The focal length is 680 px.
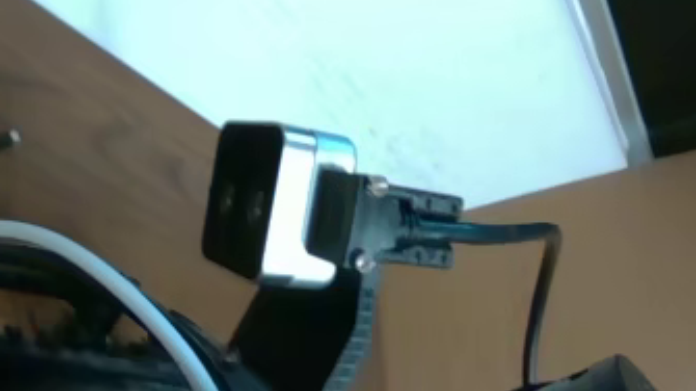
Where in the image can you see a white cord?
(96, 269)

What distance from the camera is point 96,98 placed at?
0.565m

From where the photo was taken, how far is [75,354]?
11.2 centimetres

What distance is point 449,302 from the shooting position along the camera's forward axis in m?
0.959

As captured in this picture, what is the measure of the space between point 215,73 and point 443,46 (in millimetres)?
215

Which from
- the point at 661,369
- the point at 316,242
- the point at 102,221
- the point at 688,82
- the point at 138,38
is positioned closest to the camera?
the point at 316,242

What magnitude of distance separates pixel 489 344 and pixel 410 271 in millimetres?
156

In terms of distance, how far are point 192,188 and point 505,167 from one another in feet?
1.384

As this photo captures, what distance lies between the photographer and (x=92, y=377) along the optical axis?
111mm

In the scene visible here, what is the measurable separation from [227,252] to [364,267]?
3.6 cm

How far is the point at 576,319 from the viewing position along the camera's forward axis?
878 millimetres

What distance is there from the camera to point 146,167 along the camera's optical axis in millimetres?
600

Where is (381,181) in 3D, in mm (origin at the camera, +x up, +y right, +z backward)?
(3, 7, -171)

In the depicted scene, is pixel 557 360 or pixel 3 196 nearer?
pixel 3 196

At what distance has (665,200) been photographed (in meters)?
0.888

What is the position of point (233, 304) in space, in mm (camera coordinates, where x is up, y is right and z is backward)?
(-110, -116, -668)

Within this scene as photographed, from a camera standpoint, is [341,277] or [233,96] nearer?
[341,277]

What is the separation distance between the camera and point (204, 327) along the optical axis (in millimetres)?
614
